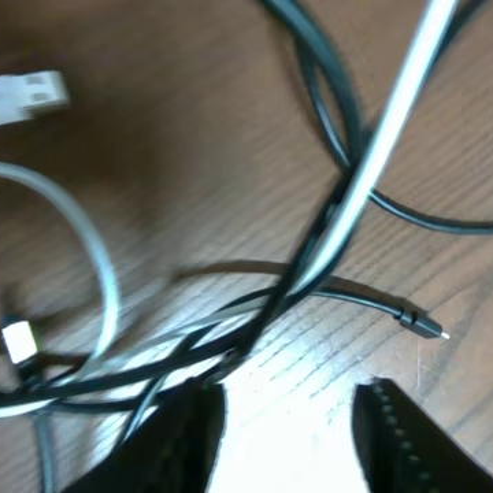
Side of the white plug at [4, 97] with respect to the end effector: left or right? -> left
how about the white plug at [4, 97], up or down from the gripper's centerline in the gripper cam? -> up
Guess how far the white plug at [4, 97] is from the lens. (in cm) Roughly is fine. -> 14
